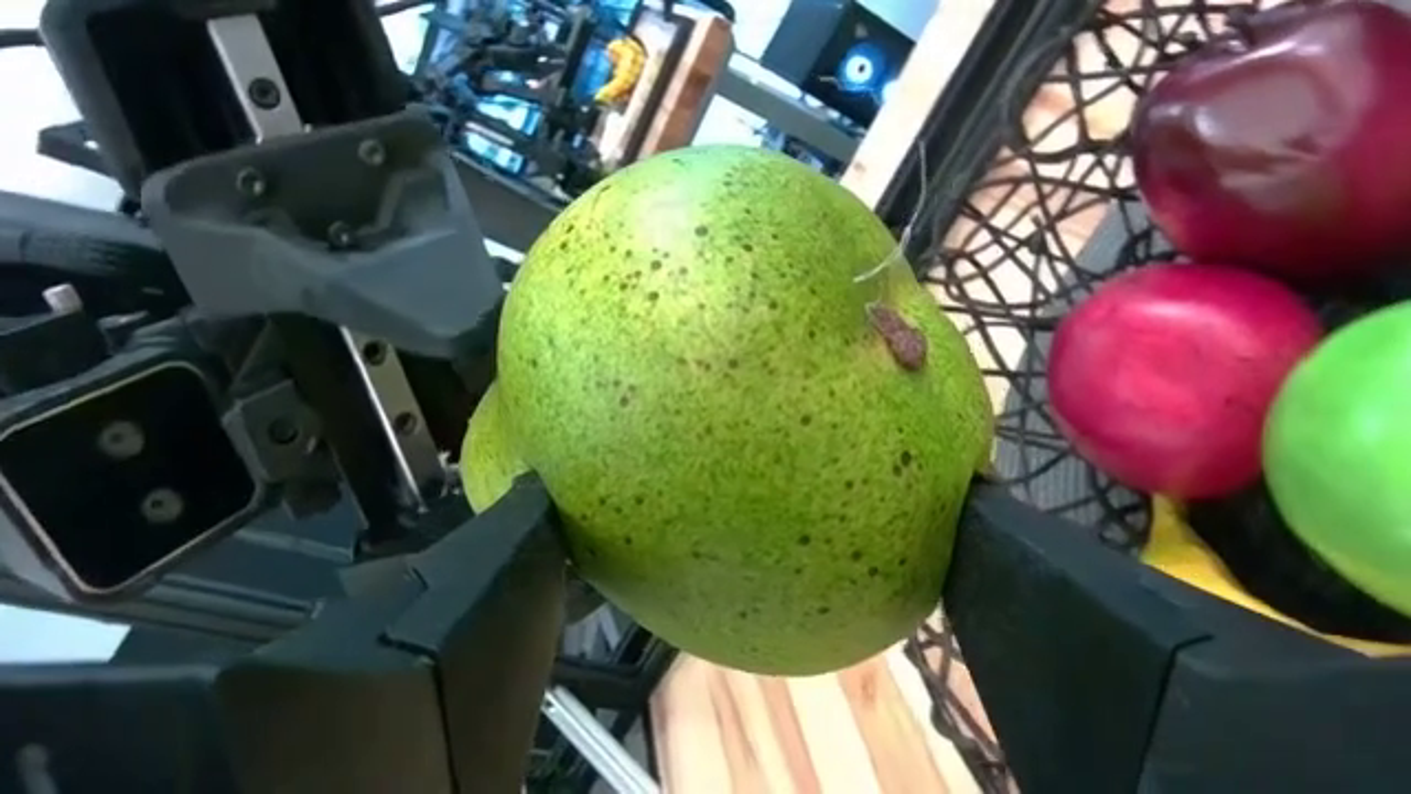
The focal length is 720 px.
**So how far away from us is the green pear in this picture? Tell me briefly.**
86 mm or so.

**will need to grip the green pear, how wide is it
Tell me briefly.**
Roughly 67 mm.

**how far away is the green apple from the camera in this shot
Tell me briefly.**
Looks like 171 mm.

